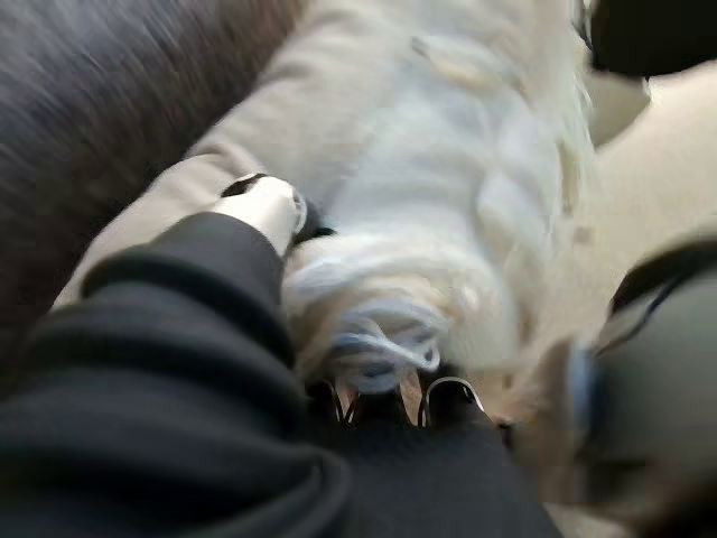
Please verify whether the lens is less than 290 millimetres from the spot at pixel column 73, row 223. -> Yes
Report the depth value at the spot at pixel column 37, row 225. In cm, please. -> Maybe 10.8 centimetres.
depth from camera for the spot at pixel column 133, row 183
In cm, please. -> About 12.7 centimetres.
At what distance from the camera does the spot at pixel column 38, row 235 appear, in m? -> Close to 0.108 metres.
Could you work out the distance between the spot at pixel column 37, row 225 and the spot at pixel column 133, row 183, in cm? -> Somewhere around 3.4 centimetres.
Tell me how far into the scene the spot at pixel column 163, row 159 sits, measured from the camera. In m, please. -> The camera is 0.134 metres from the spot at pixel column 163, row 159.
